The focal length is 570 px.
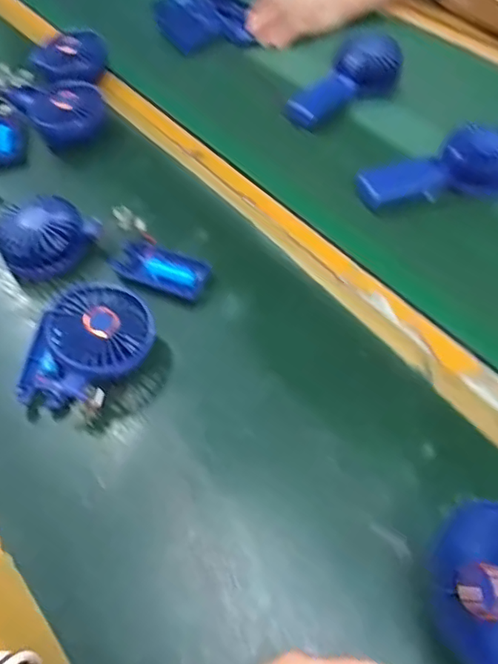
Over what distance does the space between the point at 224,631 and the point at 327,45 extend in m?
0.81

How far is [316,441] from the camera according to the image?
47.3 cm

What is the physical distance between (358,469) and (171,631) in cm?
18.0

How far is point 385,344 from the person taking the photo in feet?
1.66

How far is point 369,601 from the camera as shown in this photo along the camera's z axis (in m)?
0.40

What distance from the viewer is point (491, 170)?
627 mm

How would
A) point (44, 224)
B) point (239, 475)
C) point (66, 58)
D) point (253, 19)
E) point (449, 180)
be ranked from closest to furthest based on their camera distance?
point (239, 475), point (44, 224), point (449, 180), point (66, 58), point (253, 19)

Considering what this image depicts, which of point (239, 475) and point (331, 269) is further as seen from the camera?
point (331, 269)

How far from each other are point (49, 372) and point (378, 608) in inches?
12.43

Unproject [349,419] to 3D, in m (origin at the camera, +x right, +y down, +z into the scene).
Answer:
(0.084, 0.073, 0.480)

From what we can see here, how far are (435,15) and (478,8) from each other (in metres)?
0.06

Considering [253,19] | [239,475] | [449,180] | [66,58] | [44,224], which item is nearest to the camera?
[239,475]

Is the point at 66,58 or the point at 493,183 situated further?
the point at 66,58

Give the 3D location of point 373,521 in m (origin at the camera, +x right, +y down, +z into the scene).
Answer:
(0.093, 0.141, 0.432)

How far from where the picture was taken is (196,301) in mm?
548

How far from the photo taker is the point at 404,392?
0.48 metres

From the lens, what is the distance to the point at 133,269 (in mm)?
557

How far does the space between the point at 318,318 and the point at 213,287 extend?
0.351 ft

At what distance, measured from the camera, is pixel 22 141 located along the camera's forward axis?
688 millimetres

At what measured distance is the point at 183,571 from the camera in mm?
417

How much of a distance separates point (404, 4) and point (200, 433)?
0.76 m

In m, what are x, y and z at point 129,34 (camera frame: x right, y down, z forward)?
(-0.243, -0.605, 1.134)

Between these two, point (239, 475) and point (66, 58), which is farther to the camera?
point (66, 58)
